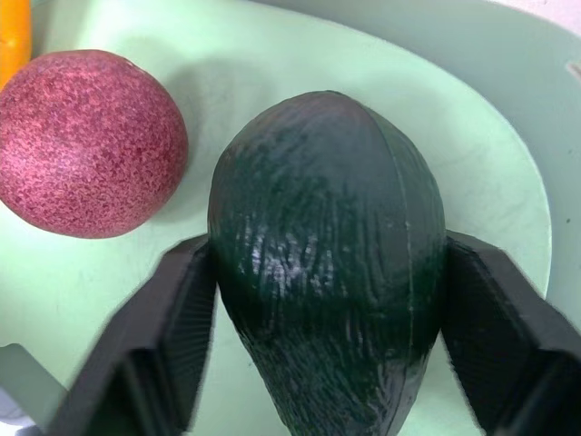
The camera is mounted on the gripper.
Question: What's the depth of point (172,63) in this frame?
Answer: 0.144 metres

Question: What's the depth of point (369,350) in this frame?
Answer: 0.068 metres

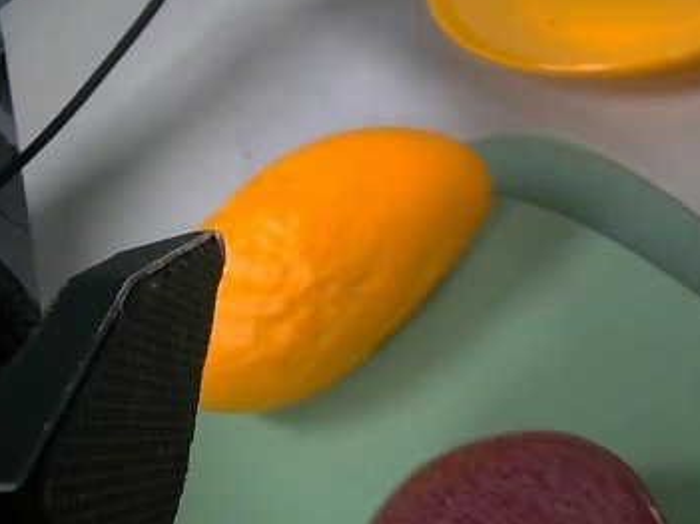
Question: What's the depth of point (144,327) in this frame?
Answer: 0.078 metres

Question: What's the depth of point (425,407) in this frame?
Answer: 0.213 metres

